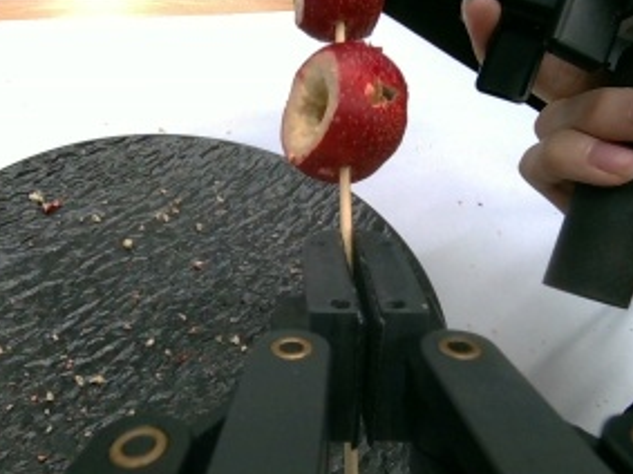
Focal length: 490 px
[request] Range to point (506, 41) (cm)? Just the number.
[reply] 17.1
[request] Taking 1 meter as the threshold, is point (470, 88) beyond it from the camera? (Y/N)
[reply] N
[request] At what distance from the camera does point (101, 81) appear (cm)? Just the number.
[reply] 31.9
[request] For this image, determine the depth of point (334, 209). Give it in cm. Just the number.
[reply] 25.2
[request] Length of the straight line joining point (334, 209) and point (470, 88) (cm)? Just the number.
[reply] 28.5
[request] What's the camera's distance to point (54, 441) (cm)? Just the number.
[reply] 14.3
